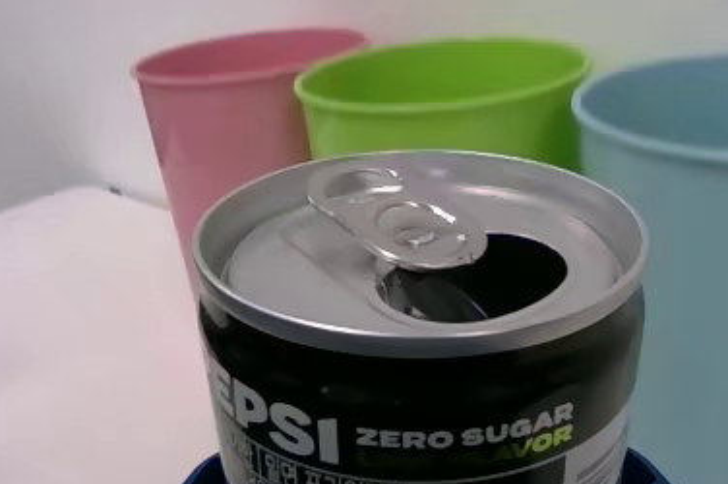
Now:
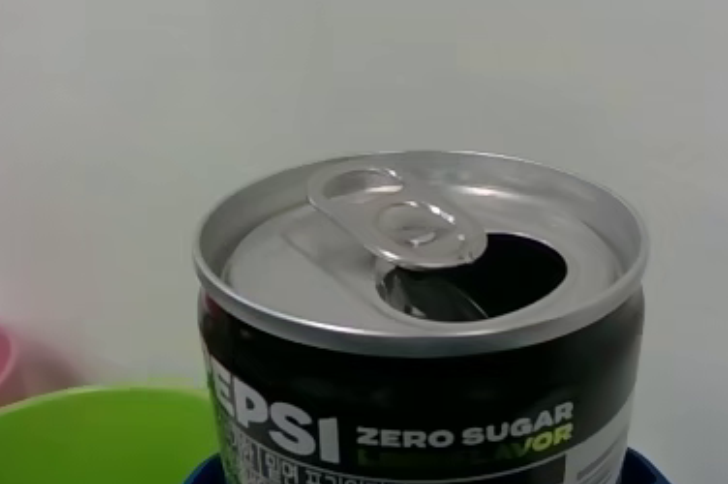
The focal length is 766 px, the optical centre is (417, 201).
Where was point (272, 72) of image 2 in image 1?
out of view
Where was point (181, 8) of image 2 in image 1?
out of view
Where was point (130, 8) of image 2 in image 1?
out of view
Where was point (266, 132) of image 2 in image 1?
out of view
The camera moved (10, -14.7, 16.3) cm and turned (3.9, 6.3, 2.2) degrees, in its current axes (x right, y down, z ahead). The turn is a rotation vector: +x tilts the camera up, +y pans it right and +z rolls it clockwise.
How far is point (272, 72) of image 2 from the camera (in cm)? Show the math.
In image 1: out of view, so can't triangulate
Depth ≈ 27.0 cm
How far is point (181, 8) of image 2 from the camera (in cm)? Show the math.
In image 1: out of view, so can't triangulate
Depth ≈ 28.3 cm
